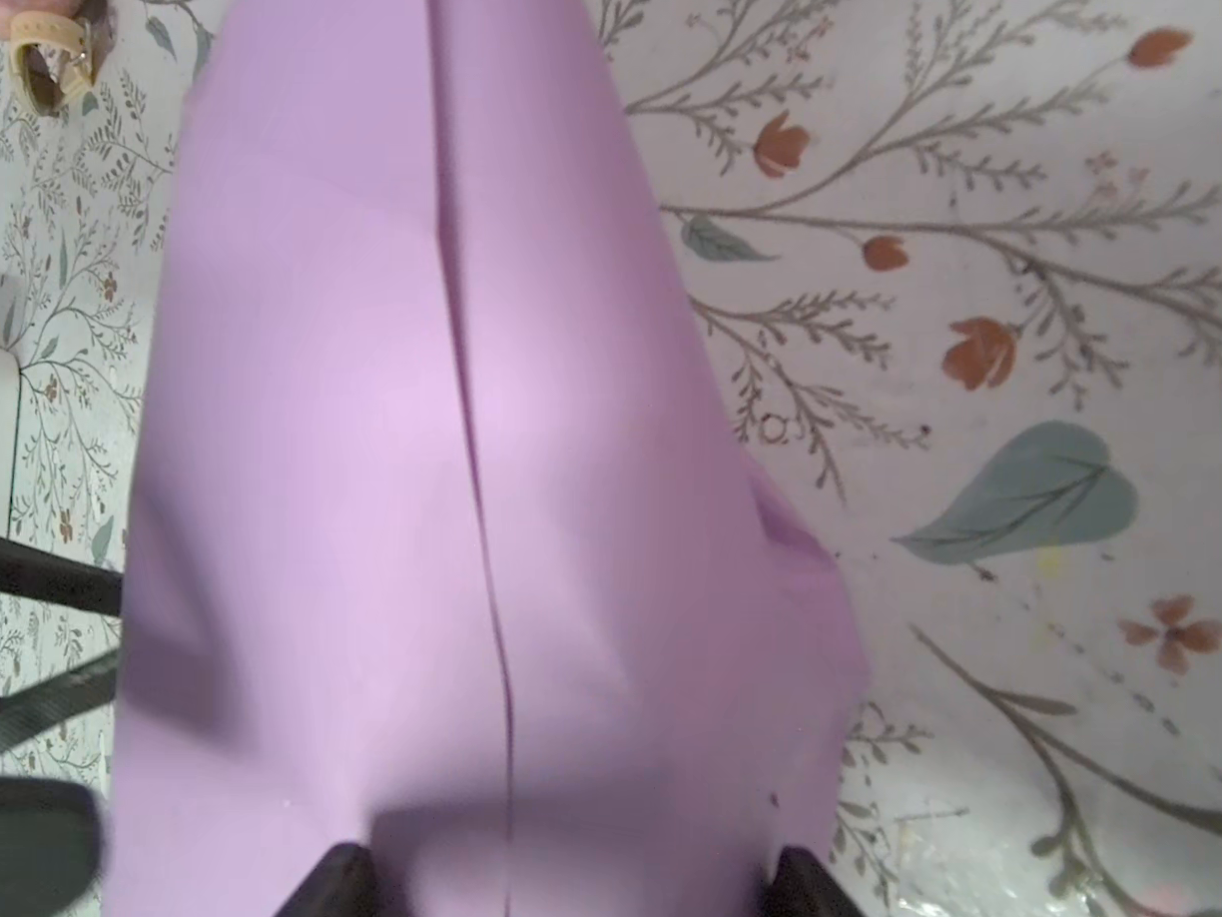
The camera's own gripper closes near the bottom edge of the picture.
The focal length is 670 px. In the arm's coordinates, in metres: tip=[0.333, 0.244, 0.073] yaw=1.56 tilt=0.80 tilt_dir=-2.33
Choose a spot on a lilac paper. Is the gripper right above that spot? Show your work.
Lilac paper: at (490, 641)
Spot straight below the gripper: (567, 885)
Offset right in the image ≈ 0.002 m
Offset up in the image ≈ 0.034 m
Image right, in the arm's axes = (cos(yaw), sin(yaw)) = (cos(1.56), sin(1.56)) = (0.011, 1.000)
Image up, in the arm's axes = (-sin(yaw), cos(yaw)) = (-1.000, 0.011)
Move = offset right × image right + offset up × image up = 0.002 × (0.011, 1.000) + 0.034 × (-1.000, 0.011) = (-0.034, 0.002) m
New position = tip + move = (0.333, 0.244) + (-0.034, 0.002) = (0.299, 0.246) m
Distance to move = √((-0.034)² + 0.002²) = 0.034 m
Lined up (within 0.02 m)? 0.034 ≥ 0.02, so no
